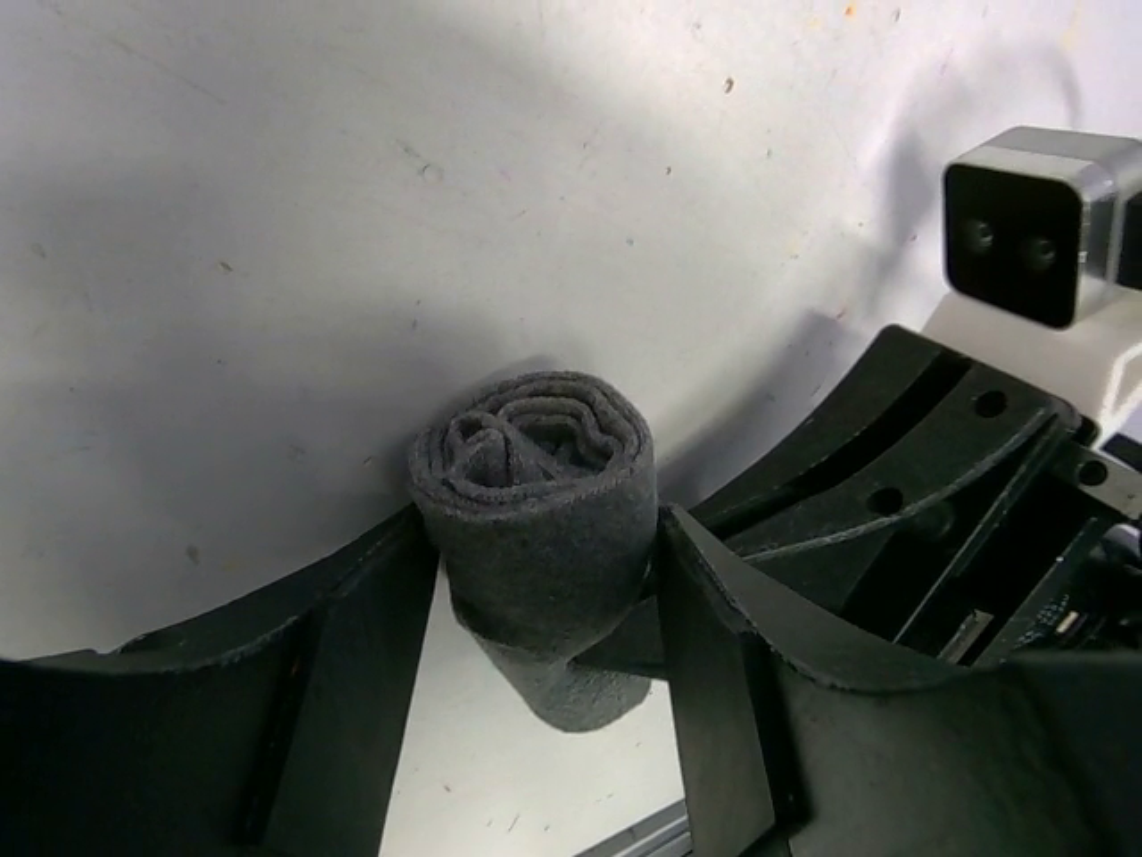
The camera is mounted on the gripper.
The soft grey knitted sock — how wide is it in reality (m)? 0.042
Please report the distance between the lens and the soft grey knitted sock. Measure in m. 0.127
